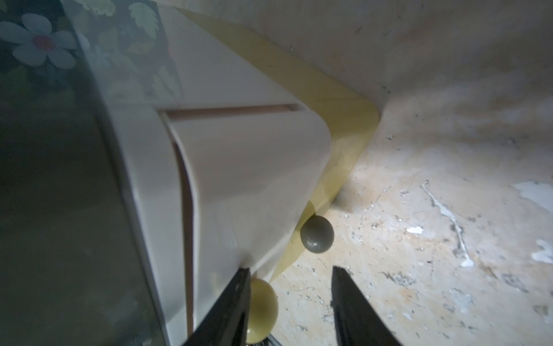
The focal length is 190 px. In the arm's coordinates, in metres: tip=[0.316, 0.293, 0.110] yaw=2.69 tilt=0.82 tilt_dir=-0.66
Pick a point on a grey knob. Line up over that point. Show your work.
Grey knob: at (317, 234)
Going straight down, the gripper lands at: (374, 207)
Offset right in the image ≈ -0.022 m
Offset up in the image ≈ -0.014 m
Image right, in the arm's axes = (cos(yaw), sin(yaw)) = (cos(2.69), sin(2.69)) = (-0.900, 0.436)
Image up, in the arm's axes = (-sin(yaw), cos(yaw)) = (-0.436, -0.900)
Move = offset right · image right + offset up · image up = -0.022 · (-0.900, 0.436) + (-0.014) · (-0.436, -0.900) = (0.026, 0.003) m
Target = tip + move = (0.316, 0.293) + (0.026, 0.003) = (0.342, 0.296) m
Distance to move = √(0.026² + 0.003²) = 0.026 m
Lined up to begin with (within 0.02 m)? 0.026 ≥ 0.02, so no
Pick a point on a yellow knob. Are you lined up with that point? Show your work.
Yellow knob: at (263, 309)
Going straight down, the gripper lands at: (374, 207)
Offset right in the image ≈ -0.007 m
Offset up in the image ≈ -0.018 m
Image right, in the arm's axes = (cos(yaw), sin(yaw)) = (cos(2.69), sin(2.69)) = (-0.900, 0.436)
Image up, in the arm's axes = (-sin(yaw), cos(yaw)) = (-0.436, -0.900)
Move = offset right · image right + offset up · image up = -0.007 · (-0.900, 0.436) + (-0.018) · (-0.436, -0.900) = (0.014, 0.013) m
Target = tip + move = (0.316, 0.293) + (0.014, 0.013) = (0.330, 0.306) m
Distance to move = √(0.014² + 0.013²) = 0.019 m
Lined up (within 0.02 m)? 0.019 < 0.02, so yes
